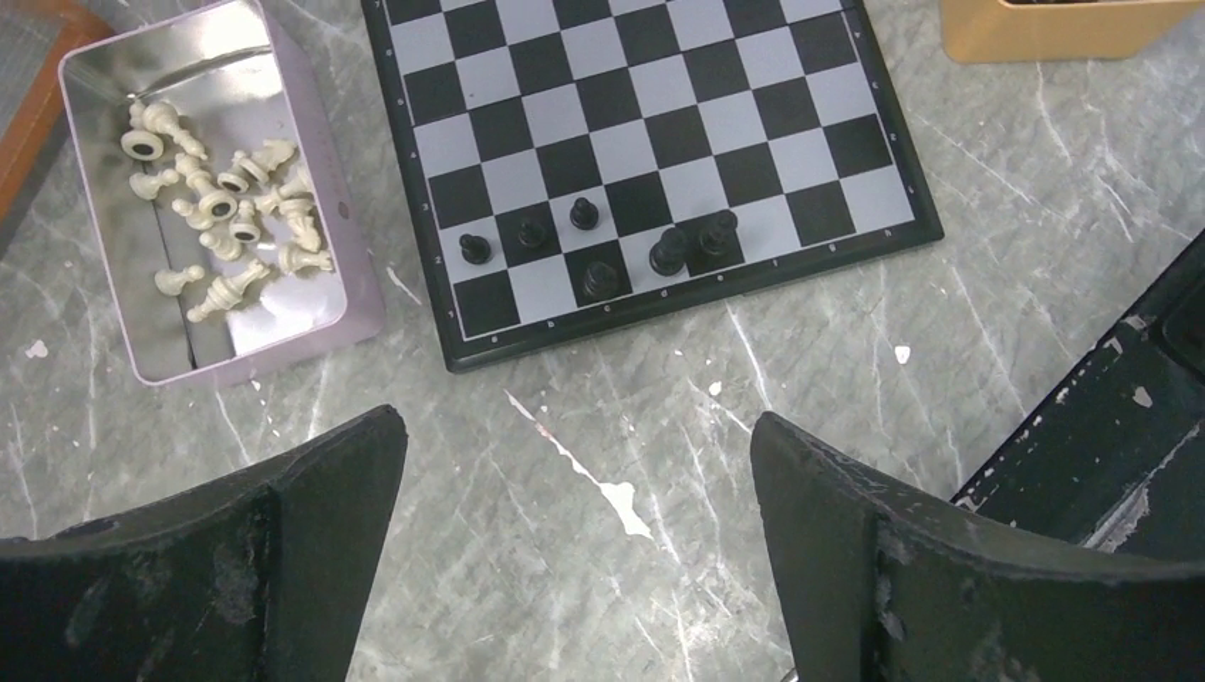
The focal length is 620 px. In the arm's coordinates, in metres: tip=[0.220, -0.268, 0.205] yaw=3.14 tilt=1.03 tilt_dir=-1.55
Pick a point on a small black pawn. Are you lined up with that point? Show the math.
Small black pawn: pixel (667, 255)
Going straight down, the gripper lands at: (600, 426)
Error right in the picture ≈ 0.034 m
Error up in the picture ≈ 0.086 m
Picture right, in the arm's axes = (cos(yaw), sin(yaw)) = (cos(3.14), sin(3.14)) = (-1.000, 0.002)
Picture up, in the arm's axes = (-sin(yaw), cos(yaw)) = (-0.002, -1.000)
Move = error right × picture right + error up × picture up = 0.034 × (-1.000, 0.002) + 0.086 × (-0.002, -1.000) = (-0.034, -0.086) m
Target = tip + move = (0.220, -0.268) + (-0.034, -0.086) = (0.186, -0.354) m
Distance to move = √((-0.034)² + (-0.086)²) = 0.092 m
Lined up (within 0.02 m)? 0.092 ≥ 0.02, so no
